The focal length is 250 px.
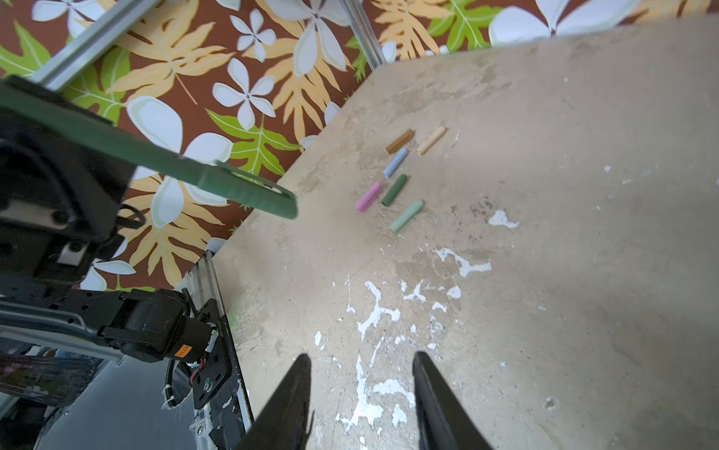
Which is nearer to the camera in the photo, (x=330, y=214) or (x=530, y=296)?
(x=530, y=296)

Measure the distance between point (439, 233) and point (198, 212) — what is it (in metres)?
0.615

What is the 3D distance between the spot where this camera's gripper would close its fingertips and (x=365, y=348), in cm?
22.5

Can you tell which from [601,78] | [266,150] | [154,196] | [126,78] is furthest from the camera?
[266,150]

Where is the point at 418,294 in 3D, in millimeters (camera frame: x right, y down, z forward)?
(72, 79, 302)

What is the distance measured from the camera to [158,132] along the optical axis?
1.835 feet

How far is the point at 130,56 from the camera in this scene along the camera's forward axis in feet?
1.634

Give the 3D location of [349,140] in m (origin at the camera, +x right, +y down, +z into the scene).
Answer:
(-0.022, -0.183, 0.601)

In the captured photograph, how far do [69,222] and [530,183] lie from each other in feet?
1.306

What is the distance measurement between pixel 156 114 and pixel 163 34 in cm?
14.9

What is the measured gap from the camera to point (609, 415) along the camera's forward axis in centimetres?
17.7

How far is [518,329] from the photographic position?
23.1cm

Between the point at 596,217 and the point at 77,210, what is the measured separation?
1.293 feet

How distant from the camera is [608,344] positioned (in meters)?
0.195

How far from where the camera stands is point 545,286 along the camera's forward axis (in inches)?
9.36

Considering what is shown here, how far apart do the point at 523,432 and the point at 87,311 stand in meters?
0.506

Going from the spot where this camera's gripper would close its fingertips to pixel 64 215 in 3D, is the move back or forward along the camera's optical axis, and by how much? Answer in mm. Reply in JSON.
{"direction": "forward", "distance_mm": 42}

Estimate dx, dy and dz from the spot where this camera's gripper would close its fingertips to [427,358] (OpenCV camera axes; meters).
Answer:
(0.026, -0.006, -0.005)

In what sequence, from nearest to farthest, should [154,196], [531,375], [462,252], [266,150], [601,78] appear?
[531,375] < [462,252] < [601,78] < [154,196] < [266,150]

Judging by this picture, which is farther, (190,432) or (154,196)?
(154,196)

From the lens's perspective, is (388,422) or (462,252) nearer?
(388,422)

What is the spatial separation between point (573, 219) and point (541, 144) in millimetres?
112

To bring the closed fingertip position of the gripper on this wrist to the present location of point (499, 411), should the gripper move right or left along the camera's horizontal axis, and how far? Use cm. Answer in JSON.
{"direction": "right", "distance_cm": 11.7}

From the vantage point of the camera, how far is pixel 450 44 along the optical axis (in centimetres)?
59.6

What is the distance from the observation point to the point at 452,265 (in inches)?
11.71

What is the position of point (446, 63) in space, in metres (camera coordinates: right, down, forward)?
(0.192, -0.326, 0.552)

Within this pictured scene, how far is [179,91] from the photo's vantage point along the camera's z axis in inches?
21.96
